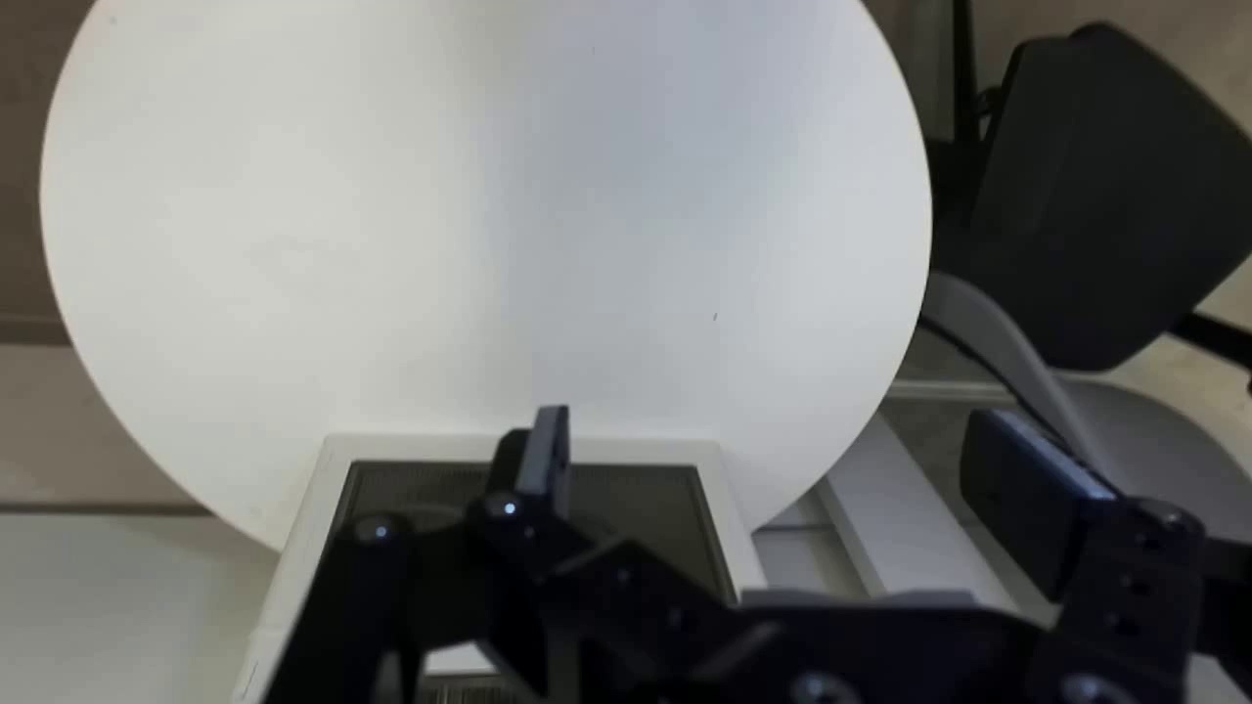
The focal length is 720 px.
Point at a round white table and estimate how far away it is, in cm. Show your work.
Pixel: (489, 214)
Opposite edges: (51, 273), (925, 273)
Apparent size = 925 − 51 = 874 px
Real size ≈ 91.1 cm
Depth = focal length × real size ÷ apparent size = 720 × 91.1 ÷ 874 = 75.0 cm
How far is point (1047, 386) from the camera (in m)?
0.832
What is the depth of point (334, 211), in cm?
70.3
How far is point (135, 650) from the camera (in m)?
0.887
